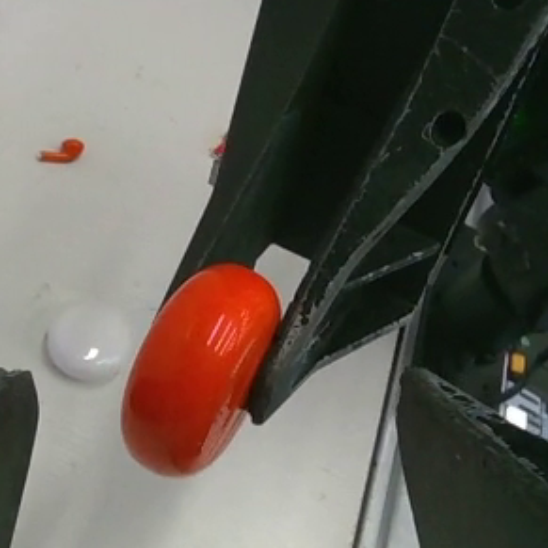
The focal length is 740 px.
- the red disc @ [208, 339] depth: 14.6cm
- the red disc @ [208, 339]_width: 2.4cm
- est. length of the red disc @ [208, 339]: 4.6cm
